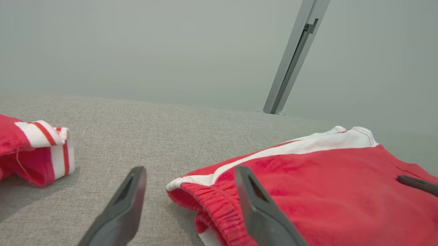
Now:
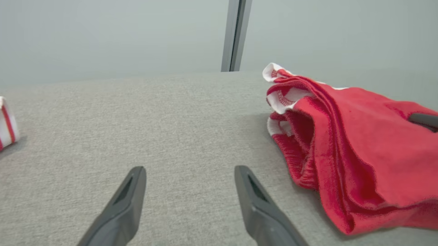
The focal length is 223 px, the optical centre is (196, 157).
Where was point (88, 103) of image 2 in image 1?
[144, 135]
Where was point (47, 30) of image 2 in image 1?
[104, 39]
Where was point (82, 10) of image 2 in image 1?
[142, 26]
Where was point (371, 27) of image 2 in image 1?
[427, 88]
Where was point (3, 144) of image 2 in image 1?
[56, 177]
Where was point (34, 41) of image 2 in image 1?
[88, 47]
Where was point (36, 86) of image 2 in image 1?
[88, 101]
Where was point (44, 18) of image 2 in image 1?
[103, 28]
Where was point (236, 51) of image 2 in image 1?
[283, 89]
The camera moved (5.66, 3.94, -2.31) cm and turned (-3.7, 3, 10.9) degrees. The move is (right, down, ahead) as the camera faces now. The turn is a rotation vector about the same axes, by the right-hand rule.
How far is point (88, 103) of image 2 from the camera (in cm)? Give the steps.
In image 1: (144, 135)
Lens distortion: small
Corrected for the turn = (144, 135) rotated by (3.7, -3, -10.9) degrees = (126, 132)
Parallax in x = 126 - 88 = 38 px
Pixels from centre = 126 - 196 = -70 px
Depth = (focal length * move right - pixels from centre * move ahead) / parallax = (223 * 5.66 - (-70) * (-2.31)) / 38 = (1262.18 - 161.7) / 38 = 1100.48 / 38 = 29.0 cm
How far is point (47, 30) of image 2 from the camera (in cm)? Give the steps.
In image 1: (104, 39)
Lens distortion: too large to triangulate
Depth by eye: about 52.6 cm
